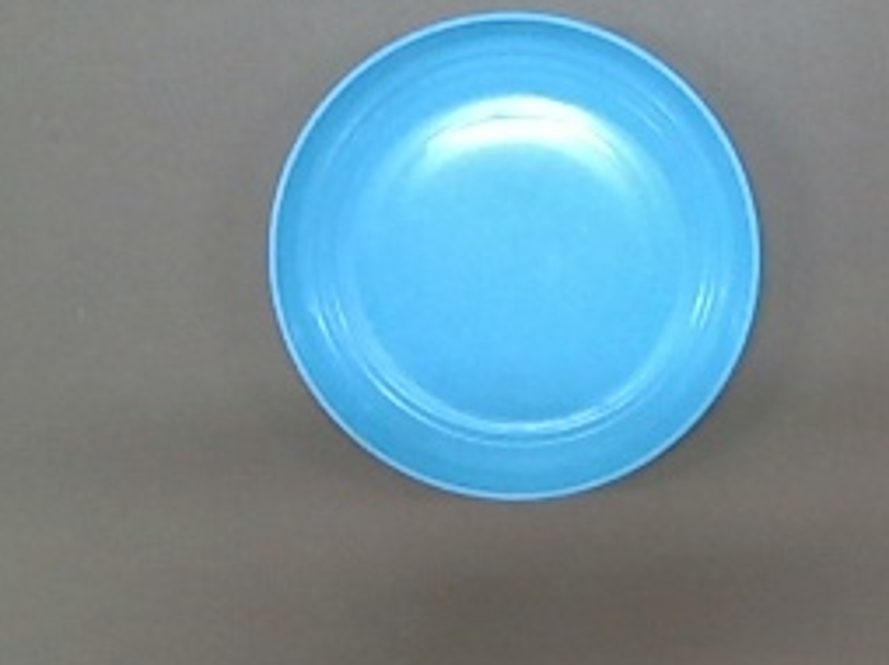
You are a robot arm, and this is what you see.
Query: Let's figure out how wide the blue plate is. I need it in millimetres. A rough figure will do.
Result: 196 mm
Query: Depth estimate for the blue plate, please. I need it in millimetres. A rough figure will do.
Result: 563 mm
